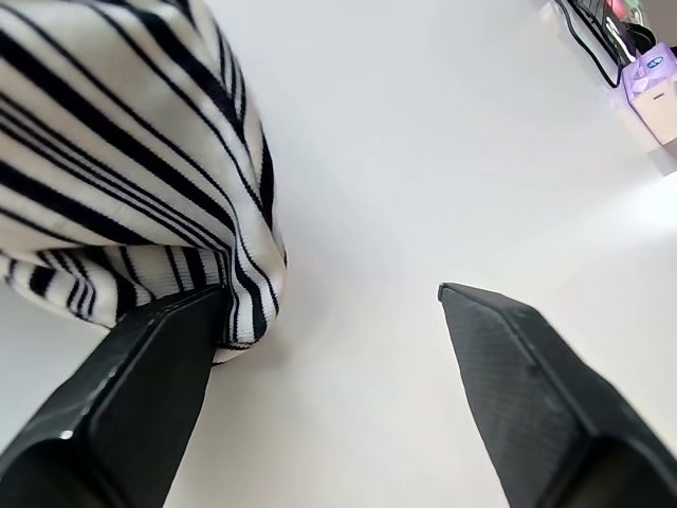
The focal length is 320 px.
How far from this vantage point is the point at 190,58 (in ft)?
0.21

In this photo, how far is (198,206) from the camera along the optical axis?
0.08 meters

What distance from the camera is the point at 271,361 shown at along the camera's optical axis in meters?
0.10

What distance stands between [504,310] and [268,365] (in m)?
0.07

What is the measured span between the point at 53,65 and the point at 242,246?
0.05m

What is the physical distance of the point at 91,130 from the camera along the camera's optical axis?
2.52 inches

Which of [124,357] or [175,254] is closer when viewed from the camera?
[124,357]

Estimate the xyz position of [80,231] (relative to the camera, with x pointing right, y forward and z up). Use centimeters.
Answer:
(-5.6, 7.0, 0.9)

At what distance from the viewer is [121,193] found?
0.237 ft

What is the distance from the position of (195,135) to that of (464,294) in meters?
0.07

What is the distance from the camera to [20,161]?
0.199 ft

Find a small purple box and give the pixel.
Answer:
(658, 79)

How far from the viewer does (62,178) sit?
66mm

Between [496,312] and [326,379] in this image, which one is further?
[326,379]

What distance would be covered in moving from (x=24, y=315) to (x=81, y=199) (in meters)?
0.03

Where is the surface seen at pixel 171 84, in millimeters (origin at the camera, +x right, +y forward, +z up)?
(-33, 65, 38)

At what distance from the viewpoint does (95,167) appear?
0.223ft
